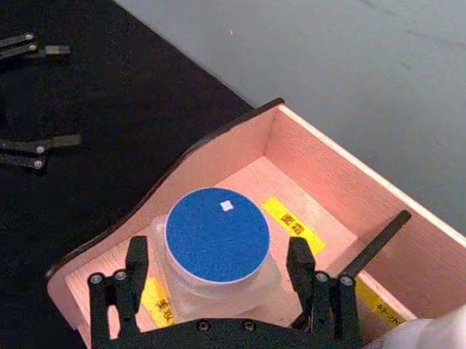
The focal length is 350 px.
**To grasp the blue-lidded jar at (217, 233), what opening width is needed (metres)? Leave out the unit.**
0.049

